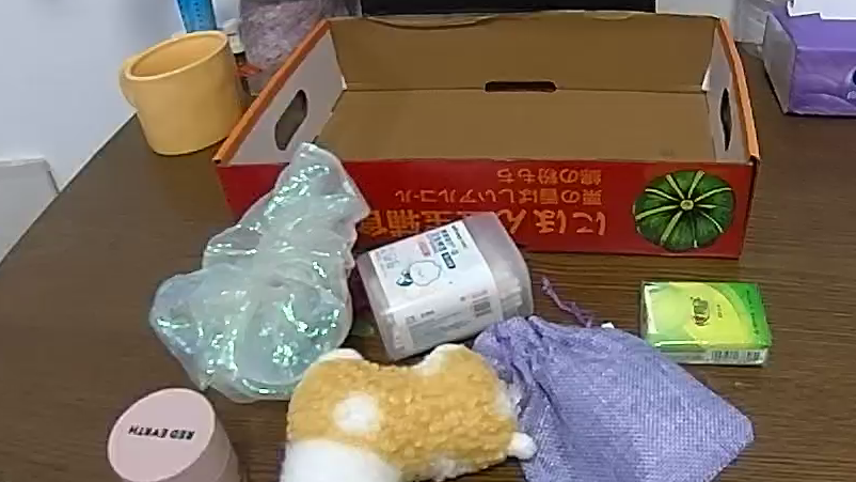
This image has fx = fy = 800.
Considering only the plush alpaca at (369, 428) and the purple tissue pack, is the plush alpaca in the background or the foreground?
Answer: The foreground.
Cropping away the half of the image without the purple tissue pack, which half would be kept, right or left?
Answer: Right.
If this photo were mirrored horizontally, would the plush alpaca appear to the right or left of the lilac drawstring pouch?
Answer: Right.
If I poke the left side of the purple tissue pack, as seen in the image, does it move closer to the lilac drawstring pouch?
Answer: No.
